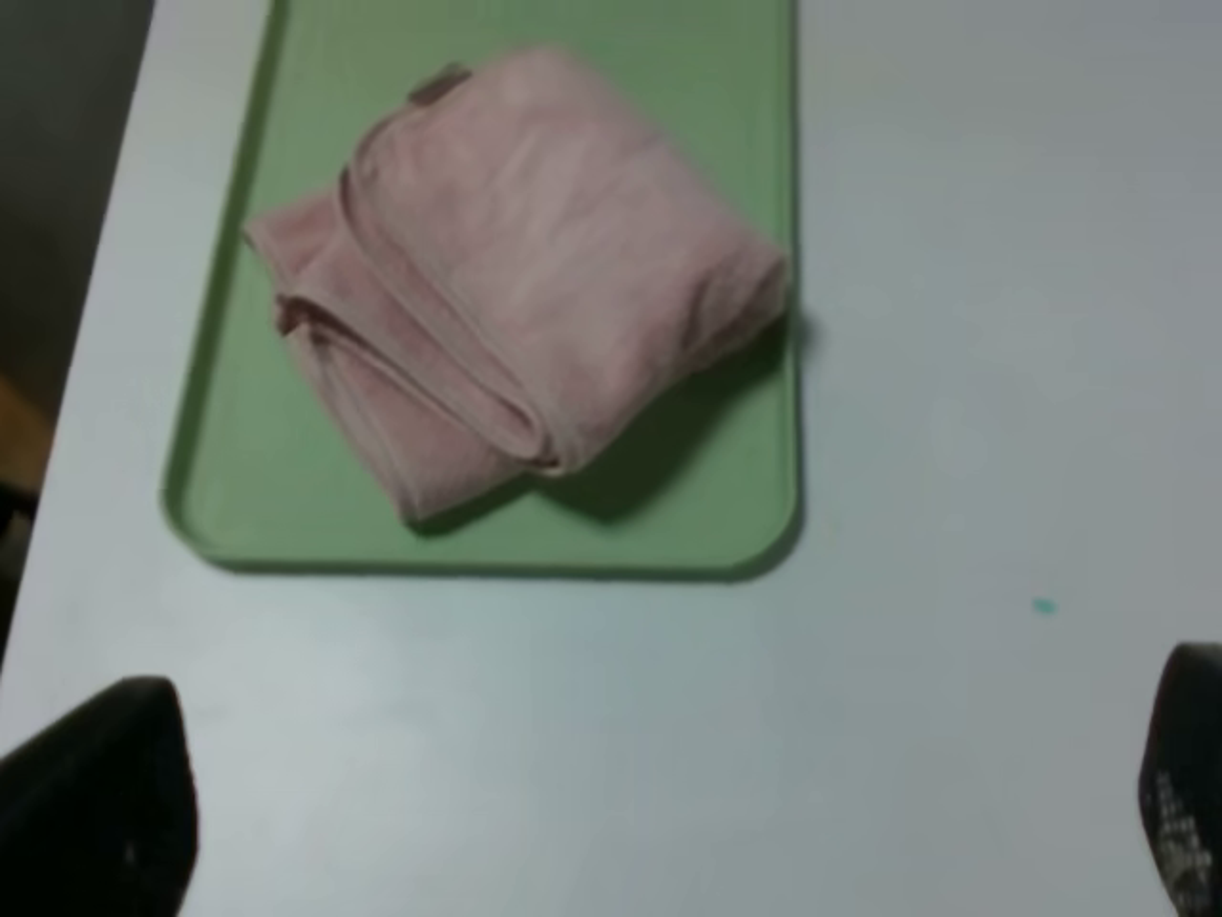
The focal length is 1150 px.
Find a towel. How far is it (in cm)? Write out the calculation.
Location: (518, 266)
Opposite edges: (327, 409), (675, 147)
Size in pixels = sqrt((675 - 327)^2 + (409 - 147)^2) = 436 px
Physical size ≈ 18.0 cm
Depth = focal length * physical size / size in pixels = 1150 * 18.0 / 436 = 47.5 cm
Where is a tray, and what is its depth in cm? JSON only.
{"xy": [707, 113], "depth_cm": 54.8}
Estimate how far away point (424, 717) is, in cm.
44.3
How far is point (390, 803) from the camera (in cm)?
43.1
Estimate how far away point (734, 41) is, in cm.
56.4
